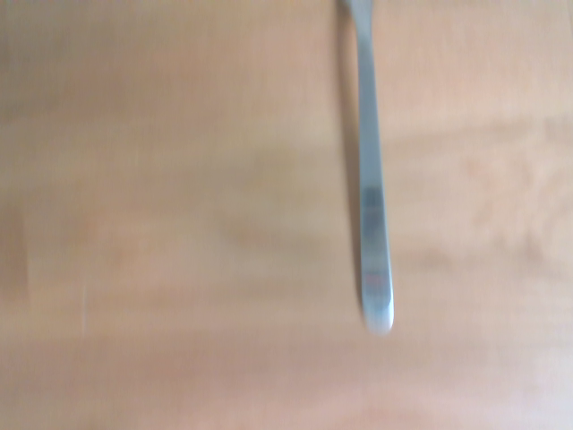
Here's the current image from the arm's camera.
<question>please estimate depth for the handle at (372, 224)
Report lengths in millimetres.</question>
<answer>243 mm.</answer>
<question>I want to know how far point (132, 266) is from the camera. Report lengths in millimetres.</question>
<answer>245 mm.</answer>
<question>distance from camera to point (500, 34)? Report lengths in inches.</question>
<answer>9.7 in.</answer>
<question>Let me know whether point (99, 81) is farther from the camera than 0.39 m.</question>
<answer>No.</answer>
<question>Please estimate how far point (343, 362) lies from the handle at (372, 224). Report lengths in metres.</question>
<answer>0.062 m.</answer>
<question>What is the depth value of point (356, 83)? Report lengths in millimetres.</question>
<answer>247 mm.</answer>
